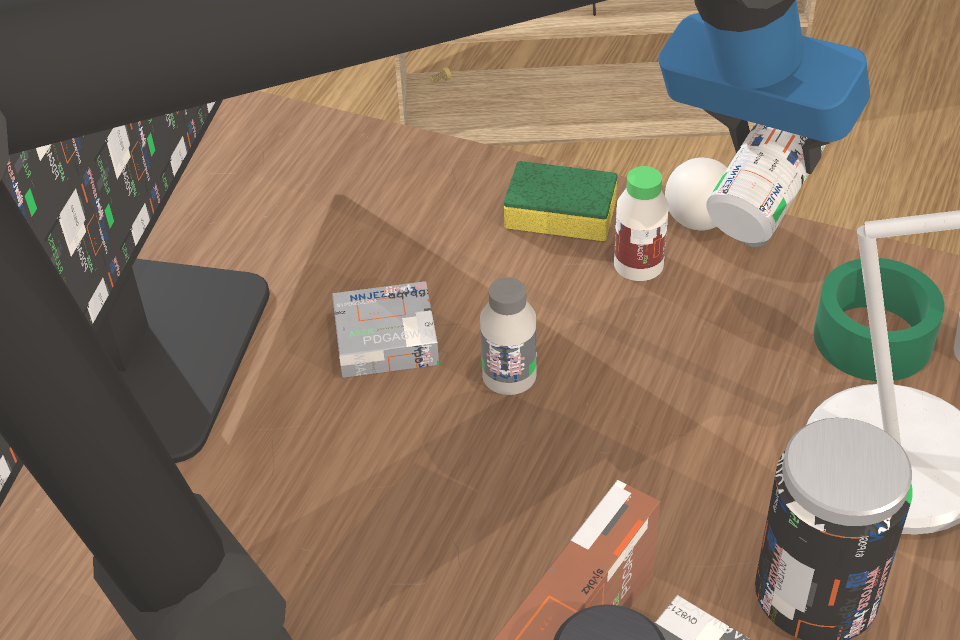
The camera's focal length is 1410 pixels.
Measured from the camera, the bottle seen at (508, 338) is 3.7 ft away.
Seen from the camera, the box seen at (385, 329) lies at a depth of 3.9 ft.
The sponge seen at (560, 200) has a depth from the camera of 4.2 ft.
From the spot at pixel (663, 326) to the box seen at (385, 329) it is 0.8 ft.
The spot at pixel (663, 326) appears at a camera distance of 4.0 ft.
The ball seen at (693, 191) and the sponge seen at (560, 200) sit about 0.4 ft from each other.
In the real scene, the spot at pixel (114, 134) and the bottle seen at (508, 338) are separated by 1.1 ft, point to point.
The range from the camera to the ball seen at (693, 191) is 4.2 ft.
